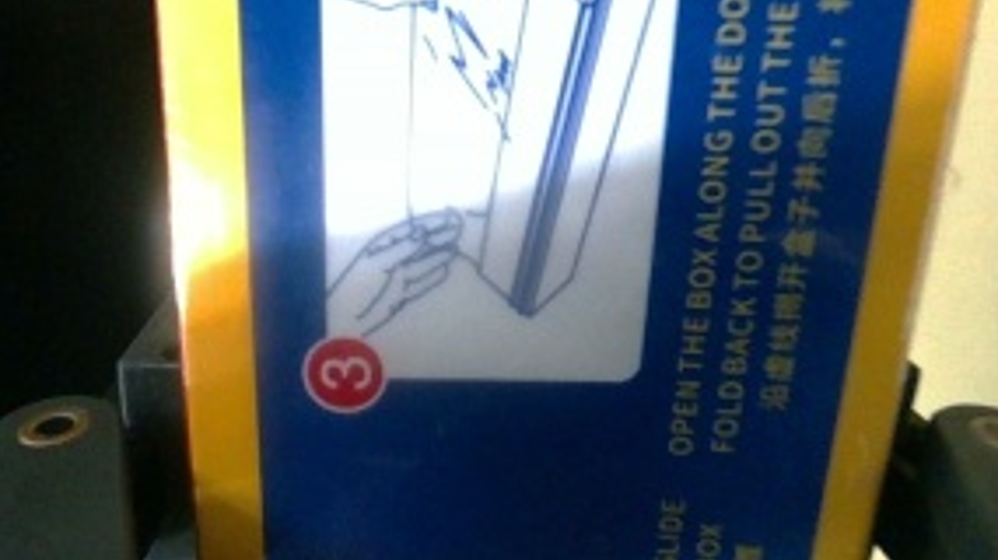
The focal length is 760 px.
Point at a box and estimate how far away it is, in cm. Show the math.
Location: (558, 64)
Edge pixels: (176, 255), (919, 255)
Span in pixels = 919 - 176 = 743 px
Real span ~ 6.2 cm
Depth = focal length * real span / span in pixels = 760 * 6.2 / 743 = 6.3 cm
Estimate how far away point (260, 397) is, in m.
0.069
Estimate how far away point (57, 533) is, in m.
0.060
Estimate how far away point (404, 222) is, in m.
0.064
